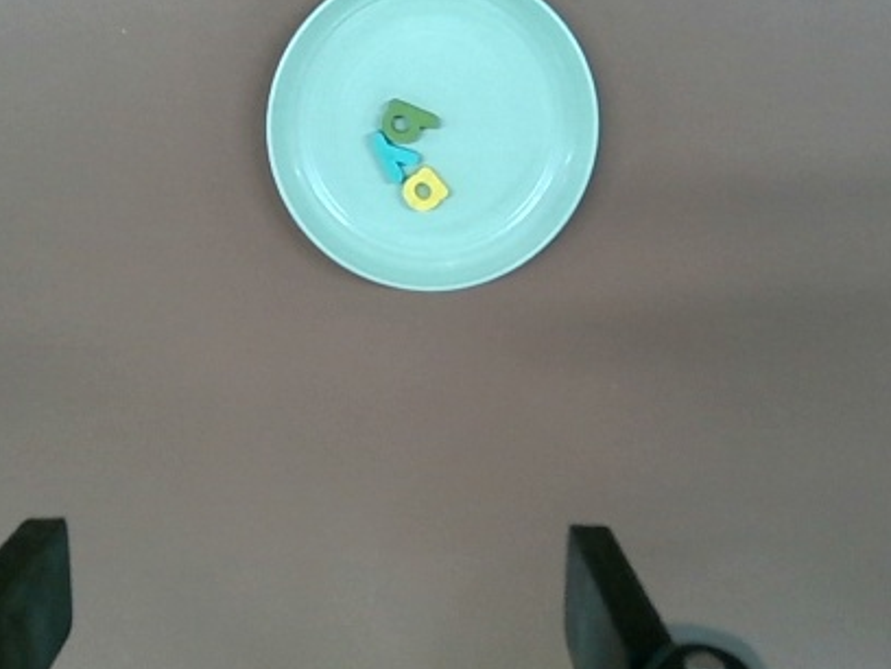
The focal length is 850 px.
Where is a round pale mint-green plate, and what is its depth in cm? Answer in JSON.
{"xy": [455, 40], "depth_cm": 51.3}
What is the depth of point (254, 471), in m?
0.595
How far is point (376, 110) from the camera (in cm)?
52.4
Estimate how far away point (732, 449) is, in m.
0.582
